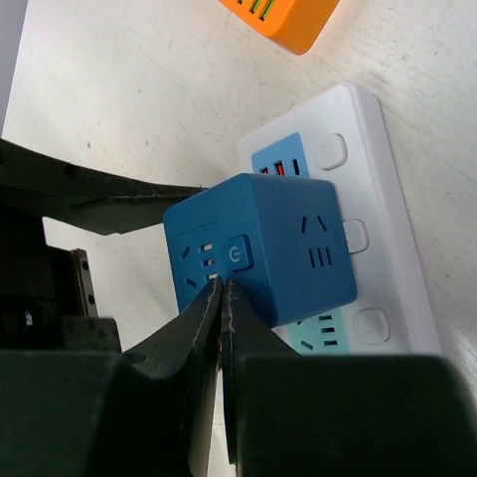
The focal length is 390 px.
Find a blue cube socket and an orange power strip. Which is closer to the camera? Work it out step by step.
Blue cube socket: pixel (266, 233), depth ≈ 14.3 cm
Orange power strip: pixel (293, 24), depth ≈ 20.5 cm
Compare the depths: 14.3 < 20.5
Closer: blue cube socket
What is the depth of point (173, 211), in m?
0.175
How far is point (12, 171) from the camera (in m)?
0.153
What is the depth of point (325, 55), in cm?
21.9
